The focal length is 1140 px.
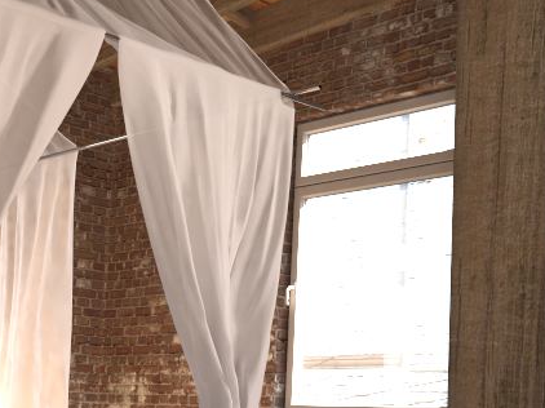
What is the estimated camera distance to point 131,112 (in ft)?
12.9

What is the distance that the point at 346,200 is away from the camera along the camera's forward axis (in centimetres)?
670

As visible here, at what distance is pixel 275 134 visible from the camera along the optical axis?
14.4 ft

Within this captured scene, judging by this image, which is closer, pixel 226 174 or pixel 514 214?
pixel 514 214

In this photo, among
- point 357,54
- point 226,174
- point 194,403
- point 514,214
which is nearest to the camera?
point 514,214

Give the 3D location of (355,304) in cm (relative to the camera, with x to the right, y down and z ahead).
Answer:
(48, 57, 651)

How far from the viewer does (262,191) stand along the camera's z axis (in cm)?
432

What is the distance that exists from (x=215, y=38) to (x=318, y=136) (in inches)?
102

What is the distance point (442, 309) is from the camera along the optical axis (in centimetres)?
608

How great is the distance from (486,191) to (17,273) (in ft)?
11.9

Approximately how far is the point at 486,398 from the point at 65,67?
1827mm

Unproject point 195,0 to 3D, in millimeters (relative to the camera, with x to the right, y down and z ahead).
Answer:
(-290, -750, 4273)

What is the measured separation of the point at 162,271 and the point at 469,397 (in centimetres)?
167

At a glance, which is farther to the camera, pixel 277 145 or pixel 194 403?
pixel 194 403

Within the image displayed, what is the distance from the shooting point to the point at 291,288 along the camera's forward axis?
6.82 m

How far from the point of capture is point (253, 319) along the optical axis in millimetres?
4212

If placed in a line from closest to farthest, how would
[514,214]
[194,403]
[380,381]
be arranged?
[514,214] → [380,381] → [194,403]

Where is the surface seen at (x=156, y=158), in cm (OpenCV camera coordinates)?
(-40, -16, 396)

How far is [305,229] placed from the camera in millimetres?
6897

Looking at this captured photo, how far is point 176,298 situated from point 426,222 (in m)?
2.52

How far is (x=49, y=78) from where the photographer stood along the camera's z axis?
3655 millimetres

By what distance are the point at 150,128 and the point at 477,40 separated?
1482mm

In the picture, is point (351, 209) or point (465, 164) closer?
point (465, 164)
